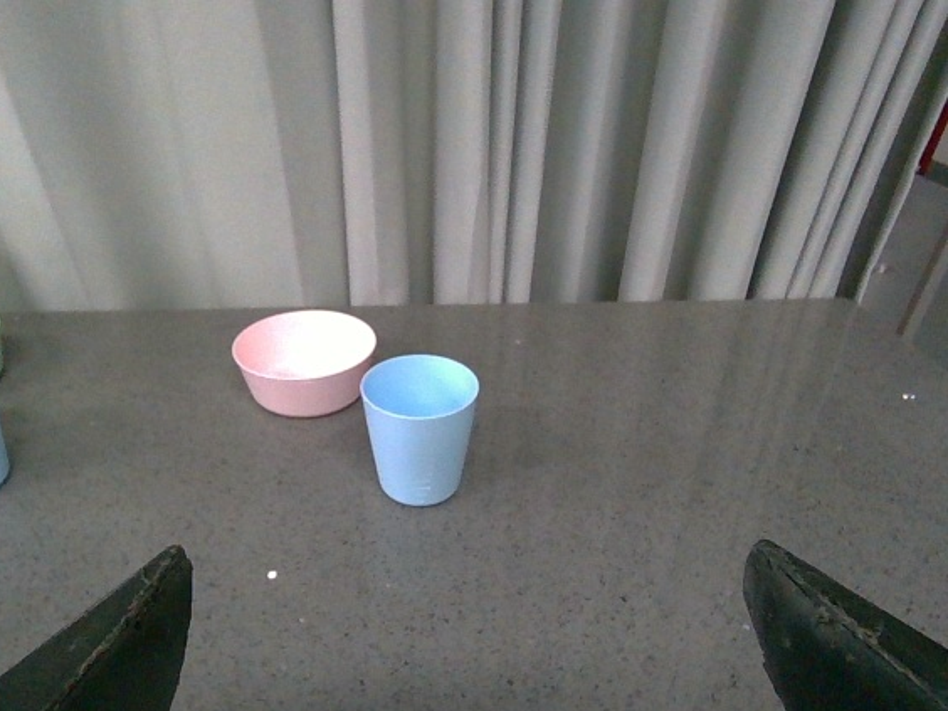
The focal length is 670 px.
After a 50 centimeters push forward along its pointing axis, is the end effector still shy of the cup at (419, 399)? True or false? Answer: False.
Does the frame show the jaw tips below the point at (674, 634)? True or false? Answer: False.
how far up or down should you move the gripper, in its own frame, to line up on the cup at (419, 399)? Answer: 16.0 centimeters down.
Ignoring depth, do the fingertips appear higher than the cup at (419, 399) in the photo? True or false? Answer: False.
